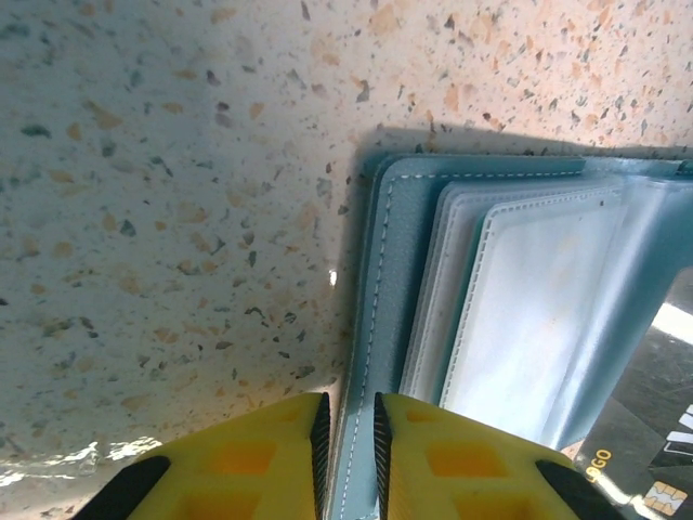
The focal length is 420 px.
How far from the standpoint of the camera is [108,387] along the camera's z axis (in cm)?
7.4

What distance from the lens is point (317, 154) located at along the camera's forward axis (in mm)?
74

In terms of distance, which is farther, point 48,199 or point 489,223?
point 489,223

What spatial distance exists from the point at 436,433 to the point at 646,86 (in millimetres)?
101

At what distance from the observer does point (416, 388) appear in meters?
0.09

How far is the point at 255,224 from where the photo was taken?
0.242 feet

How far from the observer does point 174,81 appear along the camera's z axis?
0.195 ft

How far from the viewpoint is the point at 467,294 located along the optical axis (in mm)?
85

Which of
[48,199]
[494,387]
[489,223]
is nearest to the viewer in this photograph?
[48,199]

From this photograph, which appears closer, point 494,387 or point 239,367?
point 239,367

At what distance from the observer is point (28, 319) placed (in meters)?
0.06

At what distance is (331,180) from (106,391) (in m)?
0.06

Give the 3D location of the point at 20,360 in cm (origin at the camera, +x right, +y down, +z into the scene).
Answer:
(-5.1, 1.6, 6.6)

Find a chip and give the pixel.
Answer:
(666, 498)

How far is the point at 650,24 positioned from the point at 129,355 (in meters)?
0.13

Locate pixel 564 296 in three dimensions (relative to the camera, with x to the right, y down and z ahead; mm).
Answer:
(55, 9, 106)

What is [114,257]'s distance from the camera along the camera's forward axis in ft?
0.21

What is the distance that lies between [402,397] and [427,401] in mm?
15
